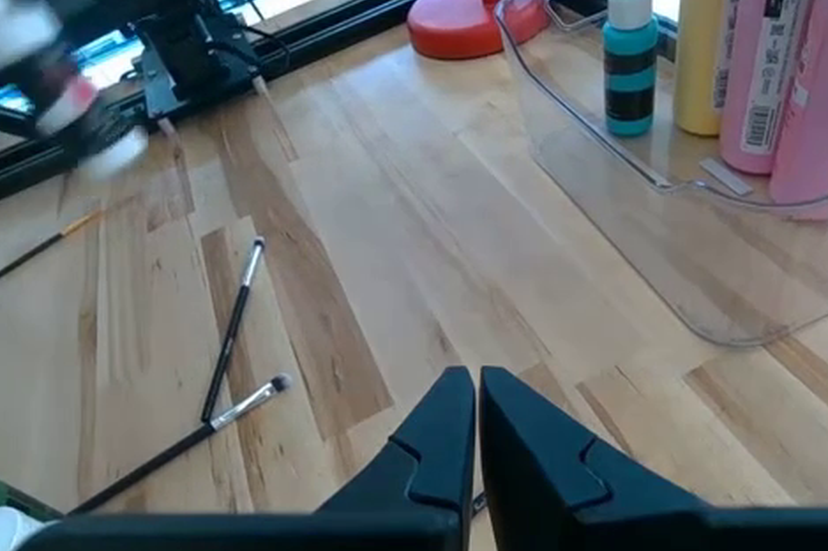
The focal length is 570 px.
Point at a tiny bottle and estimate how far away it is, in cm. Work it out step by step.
Position in the image: (631, 25)
Edges: (606, 56), (655, 56)
Apparent span = 655 - 606 = 49 px
True span ≈ 3.3 cm
Distance = focal length × true span / apparent span = 570 × 3.3 / 49 = 38.4 cm
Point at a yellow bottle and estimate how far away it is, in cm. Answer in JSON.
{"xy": [701, 76], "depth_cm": 36.4}
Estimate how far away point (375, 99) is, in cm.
53.8
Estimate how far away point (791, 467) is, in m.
0.24
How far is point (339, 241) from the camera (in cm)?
41.3
